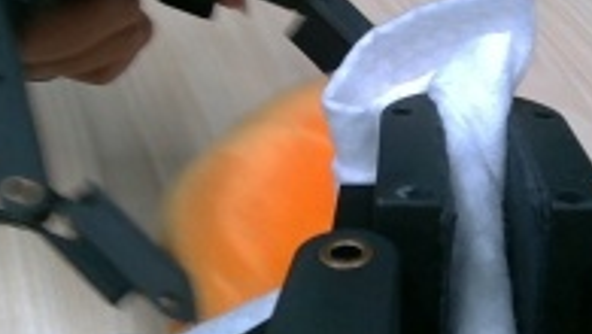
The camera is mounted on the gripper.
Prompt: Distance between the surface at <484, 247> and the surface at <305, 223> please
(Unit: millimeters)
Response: about 39mm

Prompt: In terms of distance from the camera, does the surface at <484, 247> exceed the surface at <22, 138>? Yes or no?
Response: no

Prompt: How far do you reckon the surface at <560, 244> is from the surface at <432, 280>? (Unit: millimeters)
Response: about 15mm

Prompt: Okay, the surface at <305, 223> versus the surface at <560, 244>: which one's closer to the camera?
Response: the surface at <560, 244>

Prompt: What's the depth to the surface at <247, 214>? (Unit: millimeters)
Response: about 119mm

